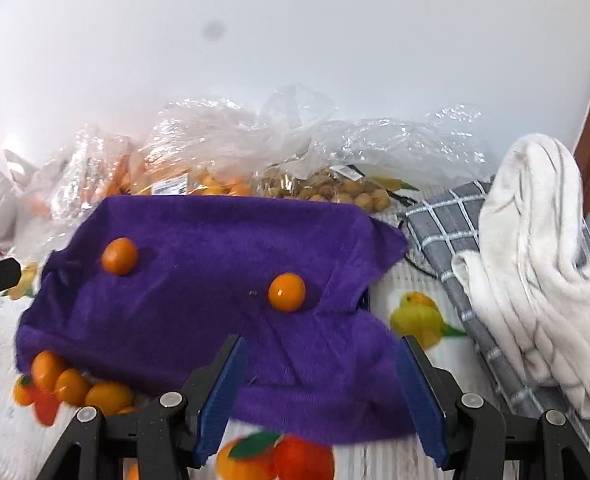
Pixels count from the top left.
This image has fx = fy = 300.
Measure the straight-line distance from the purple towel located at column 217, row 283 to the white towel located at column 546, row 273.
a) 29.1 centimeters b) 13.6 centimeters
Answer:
a)
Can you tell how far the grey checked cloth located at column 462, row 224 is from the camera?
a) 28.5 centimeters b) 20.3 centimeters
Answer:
a)
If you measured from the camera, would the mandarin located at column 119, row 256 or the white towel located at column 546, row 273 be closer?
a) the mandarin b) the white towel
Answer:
b)
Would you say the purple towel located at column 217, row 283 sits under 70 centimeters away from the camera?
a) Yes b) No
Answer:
a)
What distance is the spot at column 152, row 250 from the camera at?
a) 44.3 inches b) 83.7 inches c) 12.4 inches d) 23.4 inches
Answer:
c)
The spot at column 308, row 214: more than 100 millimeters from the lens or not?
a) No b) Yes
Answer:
b)
